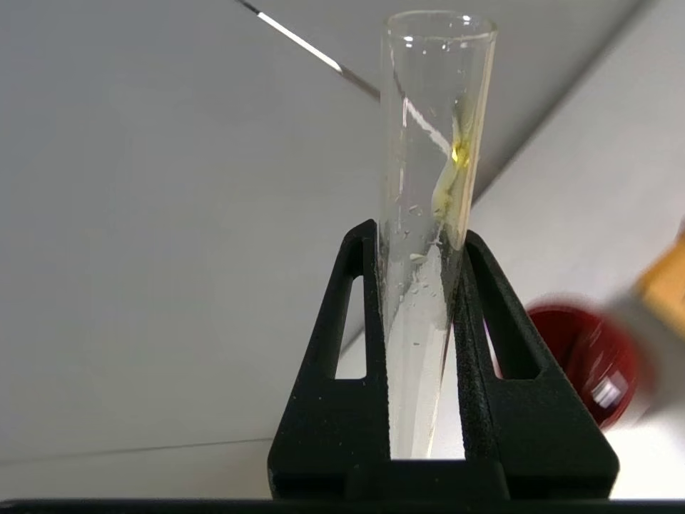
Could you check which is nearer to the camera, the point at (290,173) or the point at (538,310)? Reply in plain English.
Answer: The point at (538,310) is closest.
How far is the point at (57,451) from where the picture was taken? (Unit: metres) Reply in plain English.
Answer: Maybe 0.440 m.
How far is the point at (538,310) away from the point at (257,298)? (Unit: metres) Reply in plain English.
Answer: Looks like 0.238 m.
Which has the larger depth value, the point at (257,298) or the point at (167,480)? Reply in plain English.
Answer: That's the point at (167,480).
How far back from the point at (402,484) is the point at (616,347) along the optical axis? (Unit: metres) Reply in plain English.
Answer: by 0.189 m
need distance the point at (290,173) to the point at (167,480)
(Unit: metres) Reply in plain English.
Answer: 0.435 m or so.
